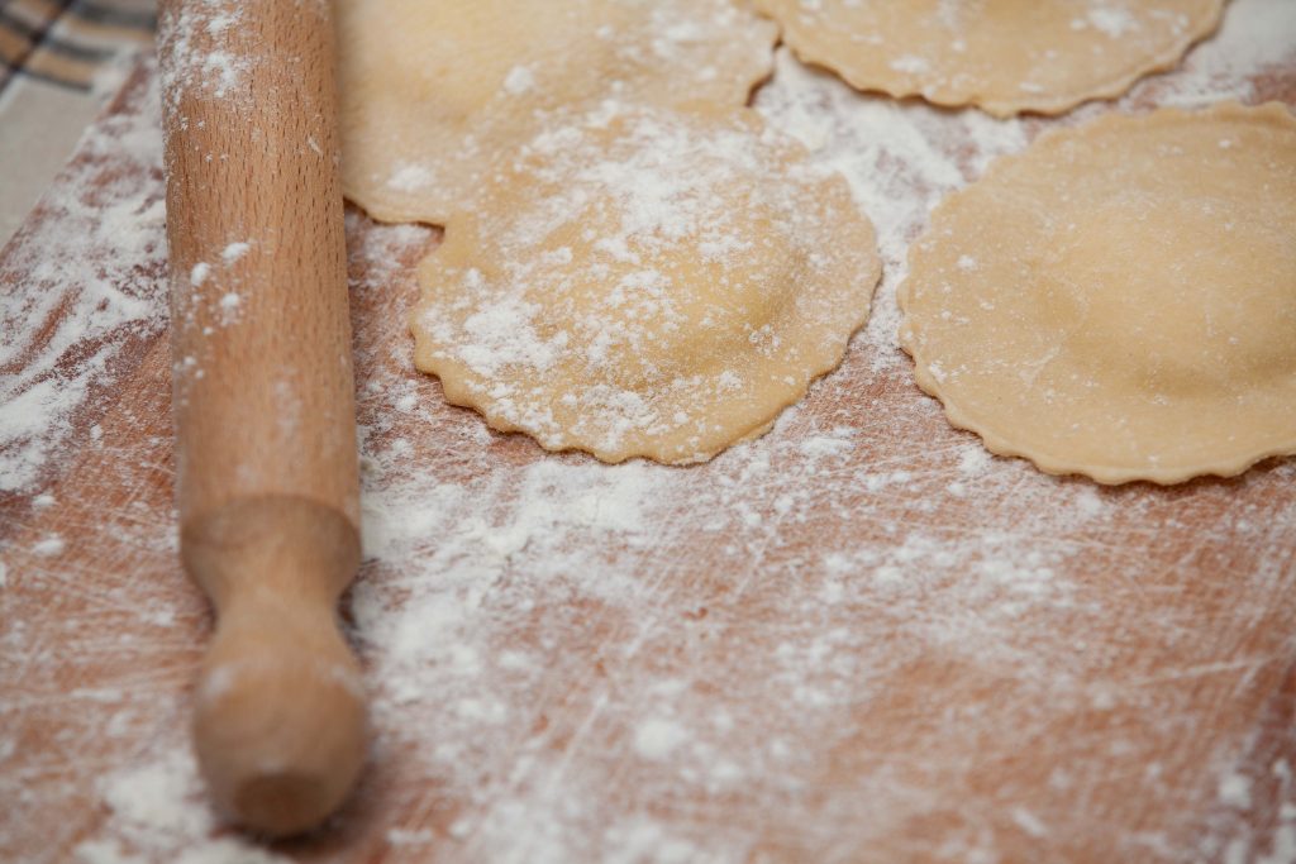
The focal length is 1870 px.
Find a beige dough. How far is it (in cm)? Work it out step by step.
Location: (646, 283)
Endpoints: (417, 334), (871, 237)
Span in pixels = √((871 - 417)² + (334 - 237)²) = 464 px
Physical span ≈ 10.0 cm
Depth = focal length × physical span / span in pixels = 1870 × 10.0 / 464 = 40.3 cm
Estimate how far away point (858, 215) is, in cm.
42.0
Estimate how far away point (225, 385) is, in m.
0.355
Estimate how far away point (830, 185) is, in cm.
42.5
